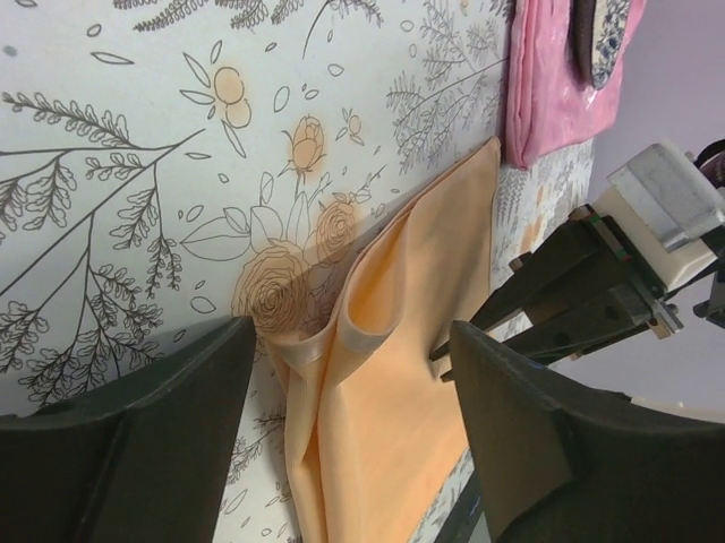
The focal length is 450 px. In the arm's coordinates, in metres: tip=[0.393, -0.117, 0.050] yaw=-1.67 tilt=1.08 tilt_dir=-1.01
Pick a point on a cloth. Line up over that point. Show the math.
Cloth: at (376, 434)
Where the gripper would land: (349, 329)
Error right in the image ≈ 0.073 m
Error up in the image ≈ -0.101 m
Image right, in the arm's axes = (cos(yaw), sin(yaw)) = (cos(-1.67), sin(-1.67)) = (-0.099, -0.995)
Image up, in the arm's axes = (-sin(yaw), cos(yaw)) = (0.995, -0.099)
Move = error right * image right + error up * image up = 0.073 * (-0.099, -0.995) + (-0.101) * (0.995, -0.099) = (-0.108, -0.063) m
Target = tip + move = (0.393, -0.117) + (-0.108, -0.063) = (0.285, -0.180) m
Distance to move = sqrt((-0.108)^2 + (-0.063)^2) = 0.125 m
Already lined up (within 0.02 m)? 0.125 >= 0.02, so no
